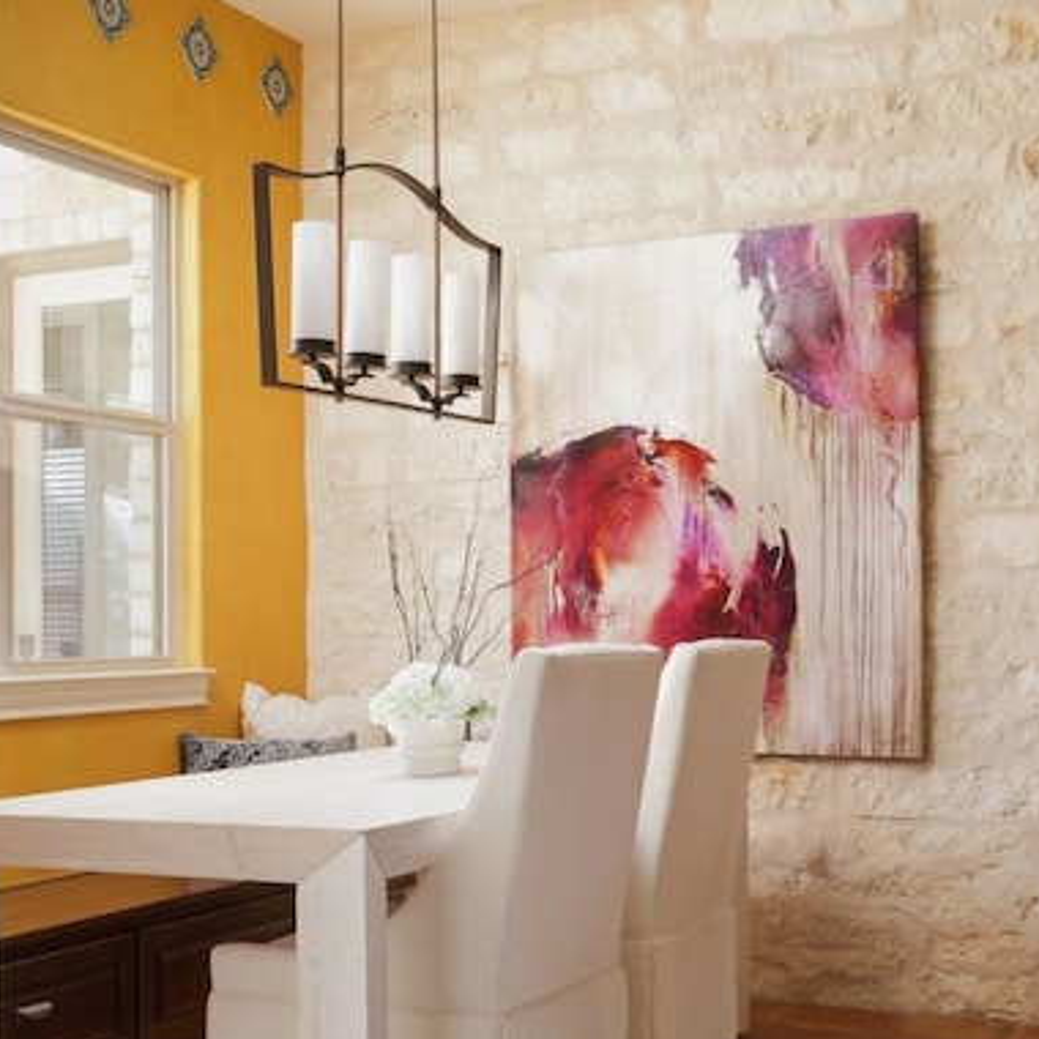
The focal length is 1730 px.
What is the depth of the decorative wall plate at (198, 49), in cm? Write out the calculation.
Endpoints: (188, 24), (211, 74)
Real size ≈ 17.2 cm
Size in the image = sqrt((211 - 188)^2 + (74 - 24)^2) = 55 px
Distance = focal length * real size / size in the image = 1730 * 17.2 / 55 = 541.0 cm
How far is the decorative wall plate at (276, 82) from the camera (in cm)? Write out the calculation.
Endpoints: (268, 60), (285, 112)
Real size ≈ 17.8 cm
Size in the image = sqrt((285 - 268)^2 + (112 - 60)^2) = 55 px
Distance = focal length * real size / size in the image = 1730 * 17.8 / 55 = 559.9 cm
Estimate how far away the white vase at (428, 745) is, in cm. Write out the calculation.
Endpoints: (394, 747), (465, 747)
Real size ≈ 15.7 cm
Size in the image = 465 - 394 = 71 px
Distance = focal length * real size / size in the image = 1730 * 15.7 / 71 = 382.5 cm
